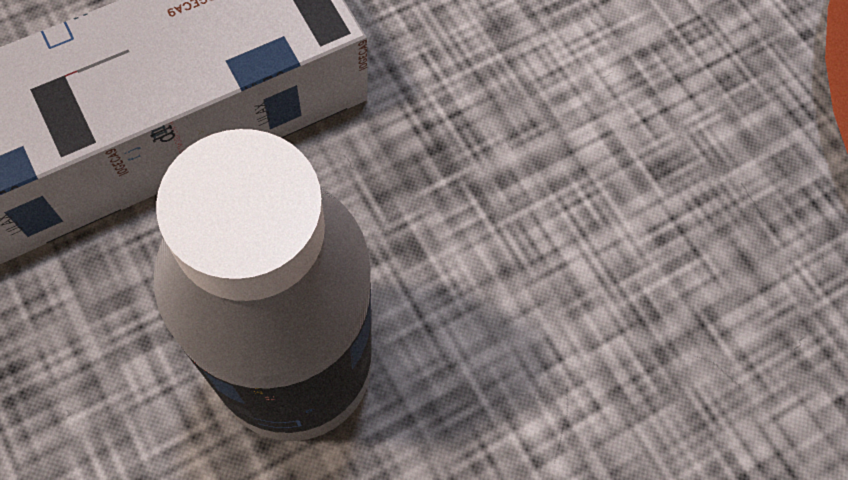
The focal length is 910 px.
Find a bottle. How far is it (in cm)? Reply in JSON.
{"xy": [265, 283], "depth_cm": 16.7}
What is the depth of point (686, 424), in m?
0.28
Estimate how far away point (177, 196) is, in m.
0.17
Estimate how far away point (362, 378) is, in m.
0.26
